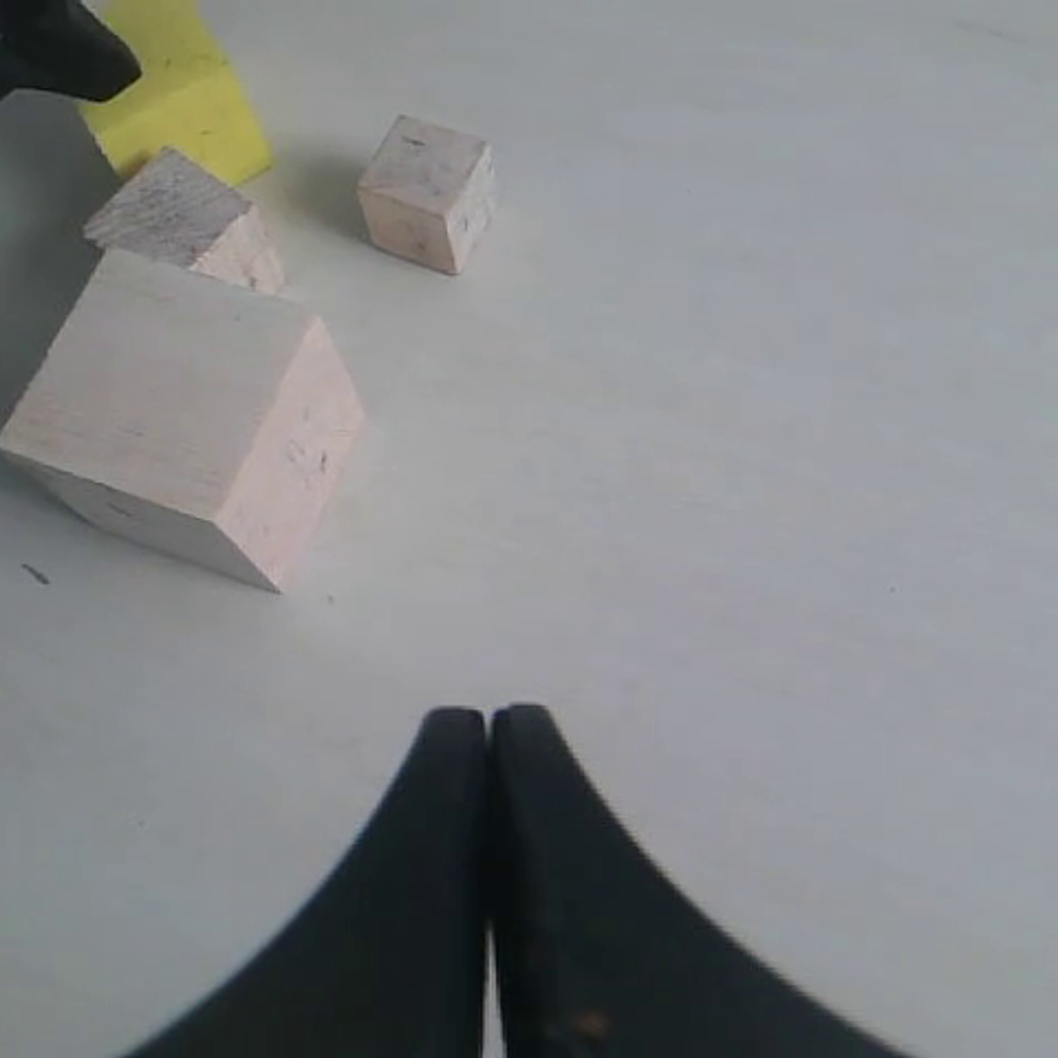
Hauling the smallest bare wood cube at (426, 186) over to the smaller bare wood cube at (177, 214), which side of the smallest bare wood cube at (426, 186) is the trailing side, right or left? Right.
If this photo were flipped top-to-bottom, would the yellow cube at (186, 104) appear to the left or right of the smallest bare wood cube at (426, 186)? Left.
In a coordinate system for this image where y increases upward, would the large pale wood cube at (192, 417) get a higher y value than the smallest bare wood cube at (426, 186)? No.
